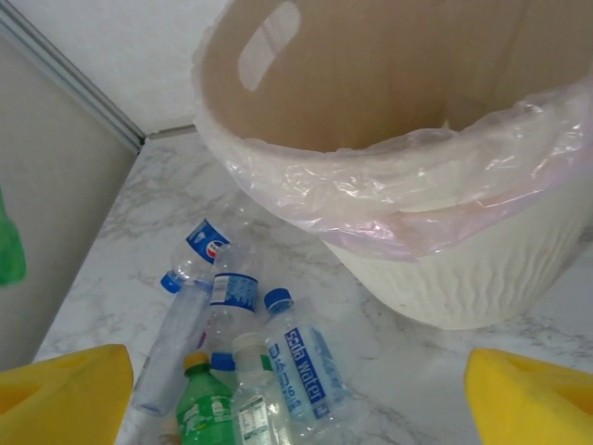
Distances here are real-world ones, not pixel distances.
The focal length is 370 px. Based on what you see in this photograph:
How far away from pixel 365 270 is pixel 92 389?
21.7cm

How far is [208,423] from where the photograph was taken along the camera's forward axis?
36.8 cm

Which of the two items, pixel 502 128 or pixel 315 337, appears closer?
pixel 502 128

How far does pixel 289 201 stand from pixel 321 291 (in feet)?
1.020

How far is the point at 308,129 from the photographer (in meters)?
0.345

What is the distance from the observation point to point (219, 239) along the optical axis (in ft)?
1.671

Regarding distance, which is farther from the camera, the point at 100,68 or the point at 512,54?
the point at 100,68

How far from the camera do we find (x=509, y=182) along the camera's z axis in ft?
0.453

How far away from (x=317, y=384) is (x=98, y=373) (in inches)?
11.65

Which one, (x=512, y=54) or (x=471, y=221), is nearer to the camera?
(x=471, y=221)

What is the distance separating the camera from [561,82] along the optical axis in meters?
0.278

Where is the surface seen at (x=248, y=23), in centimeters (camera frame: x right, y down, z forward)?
(-3.6, -15.3, 27.5)

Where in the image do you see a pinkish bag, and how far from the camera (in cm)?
(435, 199), 14.6 cm

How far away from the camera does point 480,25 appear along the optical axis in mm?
312

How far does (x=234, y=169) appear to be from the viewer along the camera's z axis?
18.0 cm

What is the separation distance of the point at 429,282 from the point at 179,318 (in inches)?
13.45

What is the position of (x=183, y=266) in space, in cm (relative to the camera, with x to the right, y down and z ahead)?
(-15.8, 5.8, 51.3)

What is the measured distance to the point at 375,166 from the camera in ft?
0.444
